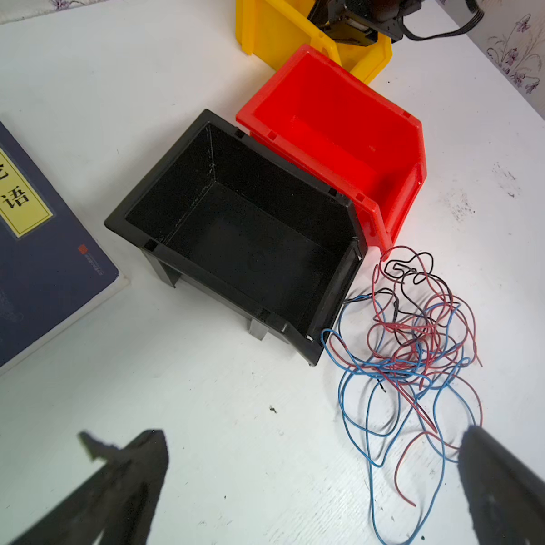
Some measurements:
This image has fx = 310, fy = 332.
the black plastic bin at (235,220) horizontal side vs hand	Left
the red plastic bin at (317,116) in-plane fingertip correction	Right: 0.2 in, up: 3.0 in
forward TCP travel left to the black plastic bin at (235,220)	9.1 in
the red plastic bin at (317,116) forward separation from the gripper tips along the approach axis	12.6 in
